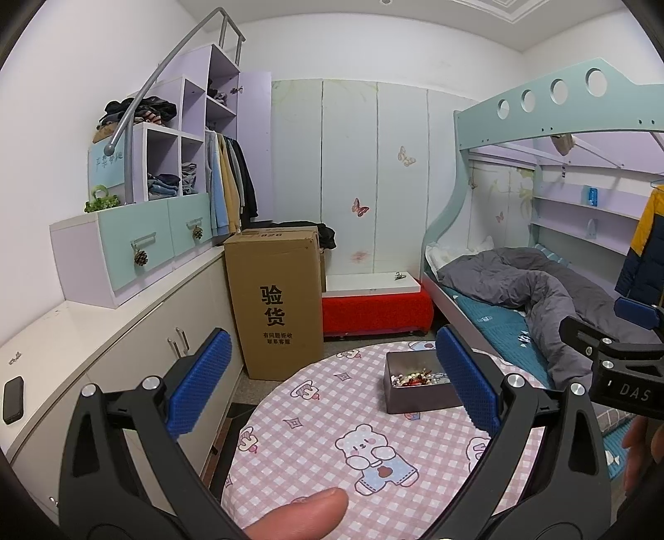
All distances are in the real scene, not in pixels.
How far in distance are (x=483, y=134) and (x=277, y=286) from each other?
1.510 metres

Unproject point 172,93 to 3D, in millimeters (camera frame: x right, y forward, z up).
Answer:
(-719, 792, 723)

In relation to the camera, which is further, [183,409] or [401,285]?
[401,285]

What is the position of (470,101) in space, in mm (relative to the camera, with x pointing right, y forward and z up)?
(1089, 1562, 1242)

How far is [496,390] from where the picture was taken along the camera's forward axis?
61 millimetres

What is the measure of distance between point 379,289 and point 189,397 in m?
1.618

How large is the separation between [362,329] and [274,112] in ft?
5.297

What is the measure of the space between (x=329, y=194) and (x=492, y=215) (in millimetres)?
1340

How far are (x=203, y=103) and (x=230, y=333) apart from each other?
1.207 m

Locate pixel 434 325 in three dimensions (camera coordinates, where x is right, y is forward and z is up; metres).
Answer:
(0.753, 1.792, -0.521)

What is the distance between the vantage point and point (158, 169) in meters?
0.888

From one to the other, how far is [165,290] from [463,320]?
4.489 ft

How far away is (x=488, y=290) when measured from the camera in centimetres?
125.8

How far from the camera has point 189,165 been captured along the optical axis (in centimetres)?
106.1

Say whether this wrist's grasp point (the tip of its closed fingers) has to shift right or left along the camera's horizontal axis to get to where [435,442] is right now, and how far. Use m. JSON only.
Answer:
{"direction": "right", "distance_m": 0.151}

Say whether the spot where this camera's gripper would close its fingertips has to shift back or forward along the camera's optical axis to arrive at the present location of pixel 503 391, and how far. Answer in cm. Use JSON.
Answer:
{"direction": "back", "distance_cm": 7.1}

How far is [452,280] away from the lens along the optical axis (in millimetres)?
1489

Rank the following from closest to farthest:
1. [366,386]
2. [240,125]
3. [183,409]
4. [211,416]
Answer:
[183,409]
[366,386]
[211,416]
[240,125]

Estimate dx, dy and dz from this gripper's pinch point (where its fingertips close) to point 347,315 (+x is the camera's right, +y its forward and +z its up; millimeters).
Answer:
(85, 1484, -345)

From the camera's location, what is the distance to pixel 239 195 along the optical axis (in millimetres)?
1400

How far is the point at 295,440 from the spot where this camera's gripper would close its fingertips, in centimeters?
30.5

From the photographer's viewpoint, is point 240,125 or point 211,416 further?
point 240,125

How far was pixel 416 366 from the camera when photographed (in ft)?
1.416

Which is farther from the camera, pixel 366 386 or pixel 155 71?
pixel 155 71

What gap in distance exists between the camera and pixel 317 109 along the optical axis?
158.6cm

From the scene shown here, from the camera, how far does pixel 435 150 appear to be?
1.680 meters

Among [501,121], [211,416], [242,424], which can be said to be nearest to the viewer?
[211,416]
